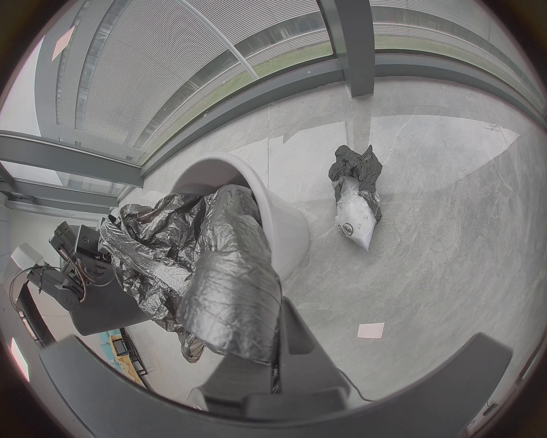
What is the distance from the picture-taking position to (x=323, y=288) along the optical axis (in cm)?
30.9

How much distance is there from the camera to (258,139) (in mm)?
411

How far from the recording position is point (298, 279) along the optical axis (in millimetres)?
338

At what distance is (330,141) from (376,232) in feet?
0.767

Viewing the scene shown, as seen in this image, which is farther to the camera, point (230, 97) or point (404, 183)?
point (230, 97)

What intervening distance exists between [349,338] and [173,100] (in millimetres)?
926

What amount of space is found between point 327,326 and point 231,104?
2.382ft

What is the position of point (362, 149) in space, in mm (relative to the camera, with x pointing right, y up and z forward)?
(202, 159, 282)

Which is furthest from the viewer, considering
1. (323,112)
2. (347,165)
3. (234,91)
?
(234,91)

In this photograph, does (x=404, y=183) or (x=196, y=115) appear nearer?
(x=404, y=183)

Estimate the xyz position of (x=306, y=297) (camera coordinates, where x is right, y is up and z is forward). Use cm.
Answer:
(8.0, -18.7, 32.6)

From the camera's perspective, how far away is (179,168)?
0.617 meters

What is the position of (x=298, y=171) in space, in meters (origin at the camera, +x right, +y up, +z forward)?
(0.062, 0.120, 0.352)

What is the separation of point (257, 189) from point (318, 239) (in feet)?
0.791

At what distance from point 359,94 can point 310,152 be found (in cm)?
21.5

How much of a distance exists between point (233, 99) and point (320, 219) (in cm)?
50.4

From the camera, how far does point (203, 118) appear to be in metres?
0.500

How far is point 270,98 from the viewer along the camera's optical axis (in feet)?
1.256

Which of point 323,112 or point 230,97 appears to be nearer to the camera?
point 323,112

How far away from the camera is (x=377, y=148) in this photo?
0.268m

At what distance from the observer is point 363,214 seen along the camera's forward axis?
223 millimetres

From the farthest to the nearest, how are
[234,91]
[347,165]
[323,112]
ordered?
[234,91]
[323,112]
[347,165]

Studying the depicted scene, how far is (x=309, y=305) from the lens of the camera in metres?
0.321
